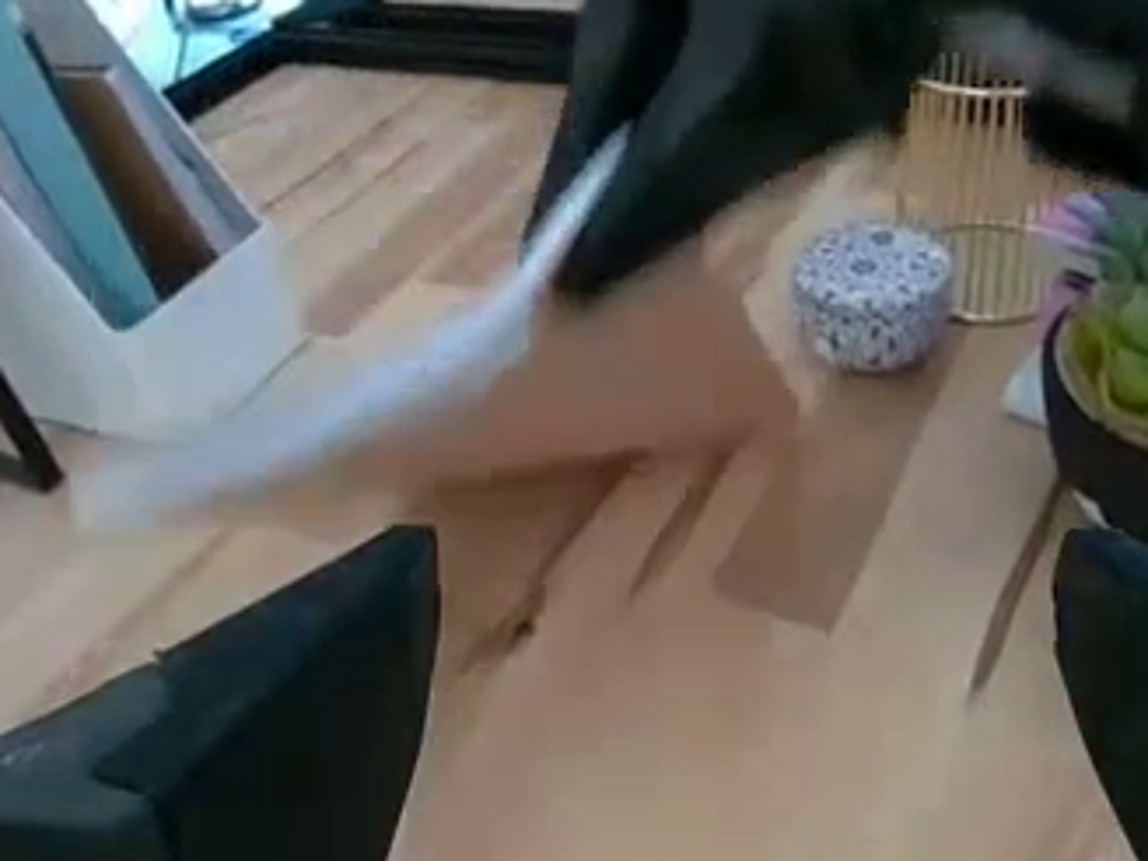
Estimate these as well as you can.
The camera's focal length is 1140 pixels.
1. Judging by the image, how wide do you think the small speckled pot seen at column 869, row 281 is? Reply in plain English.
Side to side, the width of the small speckled pot seen at column 869, row 281 is about 6.1 cm.
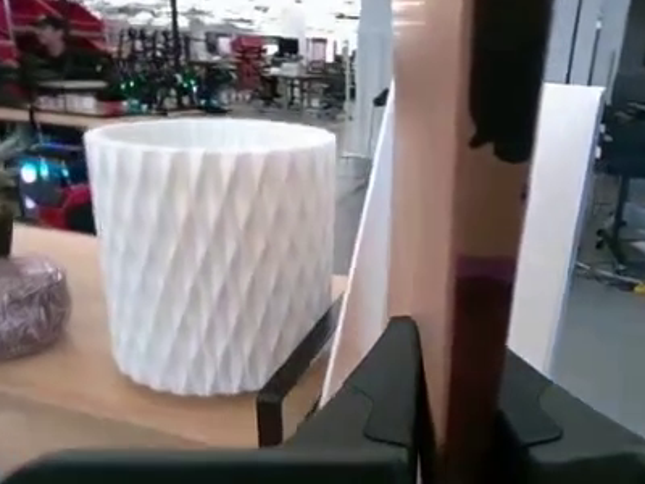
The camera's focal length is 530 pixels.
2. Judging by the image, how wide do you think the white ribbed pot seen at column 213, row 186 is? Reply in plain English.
Side to side, the width of the white ribbed pot seen at column 213, row 186 is about 10.1 cm.
